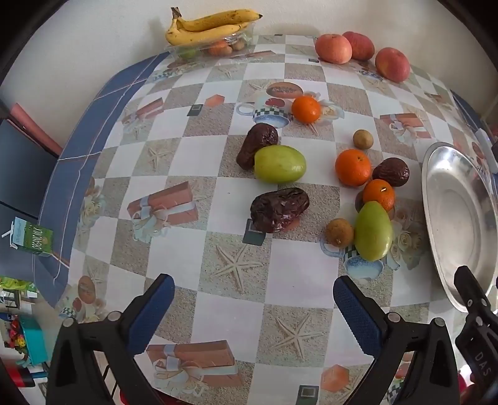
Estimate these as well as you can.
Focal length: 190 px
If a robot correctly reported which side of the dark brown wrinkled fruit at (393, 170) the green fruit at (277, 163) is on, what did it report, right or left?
left
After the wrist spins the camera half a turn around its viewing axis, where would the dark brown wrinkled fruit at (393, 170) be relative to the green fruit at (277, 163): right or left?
left
